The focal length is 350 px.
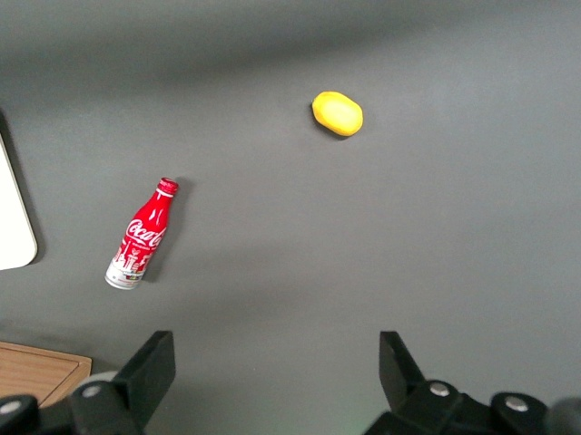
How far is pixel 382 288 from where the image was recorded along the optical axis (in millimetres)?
624

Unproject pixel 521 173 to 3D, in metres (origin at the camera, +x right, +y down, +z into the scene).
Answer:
(0.390, -0.077, 0.596)

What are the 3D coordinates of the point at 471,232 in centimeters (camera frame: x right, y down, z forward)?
(31.1, 2.5, 61.2)

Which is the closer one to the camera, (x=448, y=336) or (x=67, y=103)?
(x=67, y=103)

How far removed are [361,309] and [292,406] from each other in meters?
0.234

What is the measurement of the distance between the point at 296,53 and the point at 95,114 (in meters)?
0.326

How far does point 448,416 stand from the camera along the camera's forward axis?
84mm

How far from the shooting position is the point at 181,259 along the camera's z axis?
0.594 meters

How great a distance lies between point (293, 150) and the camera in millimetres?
567

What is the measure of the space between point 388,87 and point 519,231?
347 millimetres

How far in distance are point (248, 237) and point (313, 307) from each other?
0.565ft

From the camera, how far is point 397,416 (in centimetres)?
7.8

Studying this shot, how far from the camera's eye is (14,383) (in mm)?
531

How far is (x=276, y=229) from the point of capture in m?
0.593

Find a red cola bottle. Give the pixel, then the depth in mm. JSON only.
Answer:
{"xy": [142, 233], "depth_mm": 538}

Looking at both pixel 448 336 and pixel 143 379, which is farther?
pixel 448 336

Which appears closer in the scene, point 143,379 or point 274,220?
point 143,379

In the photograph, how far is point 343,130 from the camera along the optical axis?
527 millimetres
